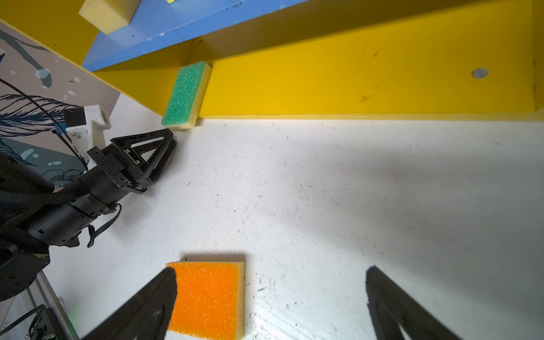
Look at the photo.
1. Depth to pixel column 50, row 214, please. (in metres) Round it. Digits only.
0.25
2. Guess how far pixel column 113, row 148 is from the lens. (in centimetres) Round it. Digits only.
28
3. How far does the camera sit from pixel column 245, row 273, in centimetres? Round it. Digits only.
22
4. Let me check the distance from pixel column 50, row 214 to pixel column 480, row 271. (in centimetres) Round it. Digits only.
45
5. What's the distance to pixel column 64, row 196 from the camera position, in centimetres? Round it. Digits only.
25
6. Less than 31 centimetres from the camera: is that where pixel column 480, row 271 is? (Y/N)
Y.
